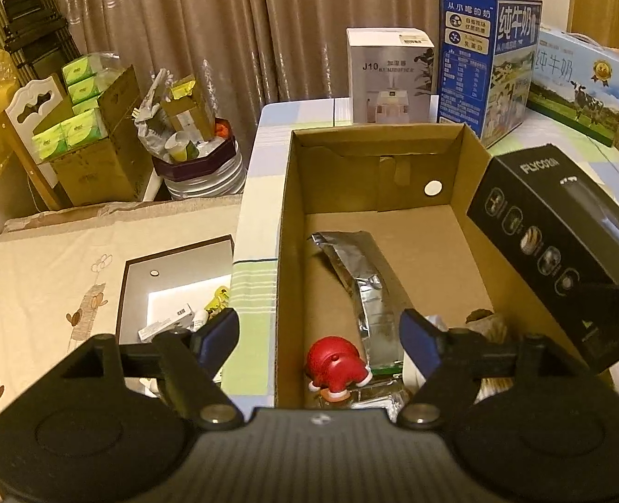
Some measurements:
Which one is deeper in the image, the point at 172,370 or the point at 156,194? Answer in a sentence. -> The point at 156,194 is more distant.
Which one is deeper in the image, the point at 334,299 or the point at 71,270? Answer in a sentence. -> The point at 71,270 is more distant.
Which one is deeper in the image, the point at 382,55 or the point at 101,322? Answer in a sentence. -> The point at 101,322 is more distant.
20 inches: is the point at 230,157 farther than that from the camera? -> Yes
Give an estimate of the distance between the point at 172,370 and the point at 334,299. A rough figure will do. Tell me briefly. -> Roughly 12 inches.
